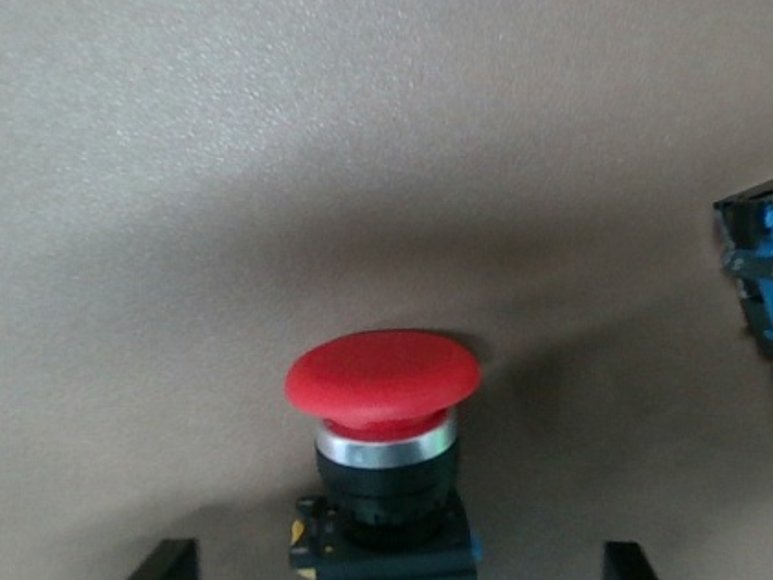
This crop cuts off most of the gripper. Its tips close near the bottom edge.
Query: Gripper frame: the red button at (382, 393)'s up/down offset from the tool axis in centimetres? Return JSON. Count down as positive.
Result: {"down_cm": -4.4}
Query: Sideways adjustment for the red button at (382, 393) in centimetres? Return JSON. Count right as positive.
Result: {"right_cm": -0.2}
